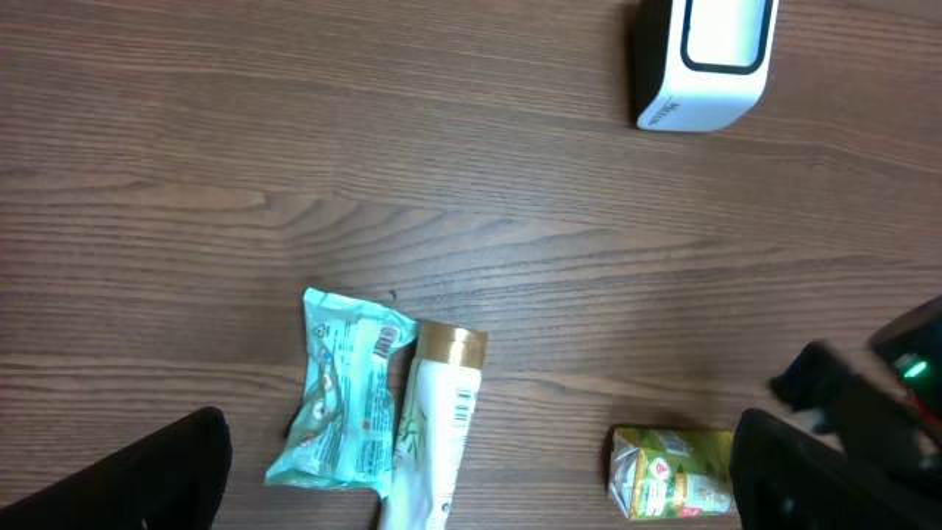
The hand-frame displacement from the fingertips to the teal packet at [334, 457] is 3 inches left, 7 inches down and 6 inches forward.
